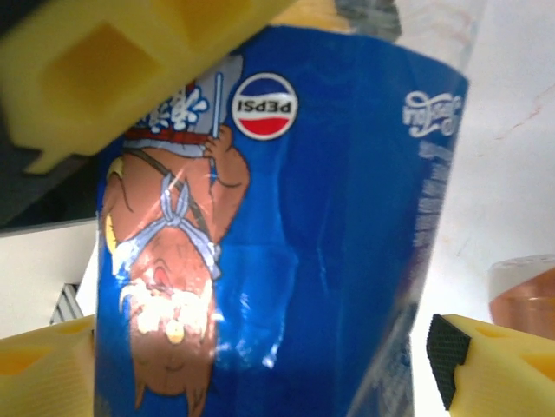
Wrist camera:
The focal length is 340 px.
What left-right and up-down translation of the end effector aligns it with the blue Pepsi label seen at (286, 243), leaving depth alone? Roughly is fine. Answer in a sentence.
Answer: Aiming the tool tip at the blue Pepsi label seen at (286, 243) without moving forward requires 0 cm right and 5 cm up.
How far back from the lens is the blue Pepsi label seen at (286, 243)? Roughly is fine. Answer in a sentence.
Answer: The range from the camera to the blue Pepsi label seen at (286, 243) is 5 cm.
